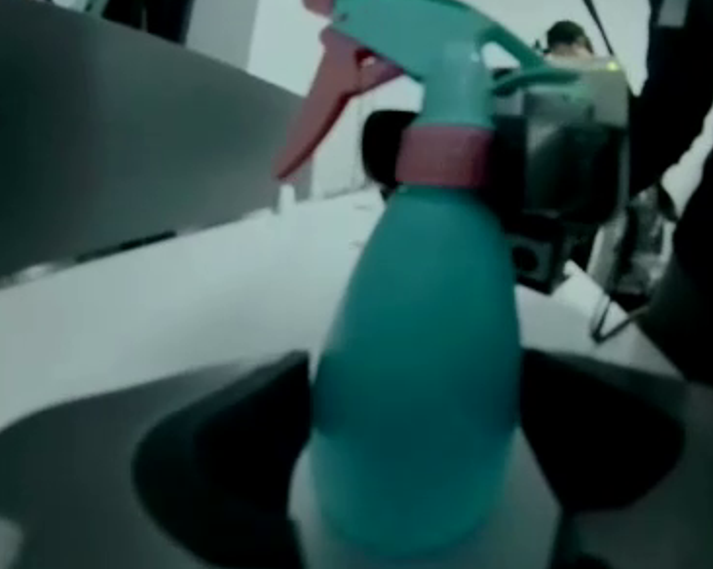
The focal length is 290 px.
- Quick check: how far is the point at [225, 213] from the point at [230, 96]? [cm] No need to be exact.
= 18
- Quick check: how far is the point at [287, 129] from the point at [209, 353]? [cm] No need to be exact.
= 48
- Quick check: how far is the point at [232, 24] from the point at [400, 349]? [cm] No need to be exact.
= 88
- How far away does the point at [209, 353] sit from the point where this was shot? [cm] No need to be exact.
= 20
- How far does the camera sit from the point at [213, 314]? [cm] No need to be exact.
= 25
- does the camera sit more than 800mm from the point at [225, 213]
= No.
